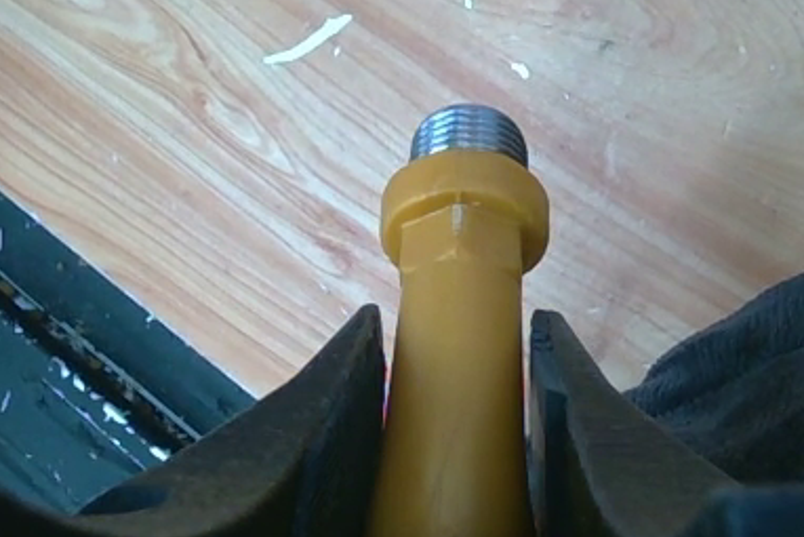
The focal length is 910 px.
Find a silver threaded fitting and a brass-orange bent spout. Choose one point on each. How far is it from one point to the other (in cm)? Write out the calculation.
Silver threaded fitting: pixel (468, 125), depth ≈ 15.0 cm
Brass-orange bent spout: pixel (461, 217), depth ≈ 13.6 cm
Difference across the image ≈ 1.5 cm
Depth difference = 15.0 − 13.6 = 1.4 cm
Distance = √(difference across the image² + depth difference²) = √(1.5² + 1.4²) = 2.1 cm
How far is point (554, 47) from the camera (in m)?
0.259
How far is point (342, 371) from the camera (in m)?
0.112
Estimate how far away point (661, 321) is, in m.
0.252
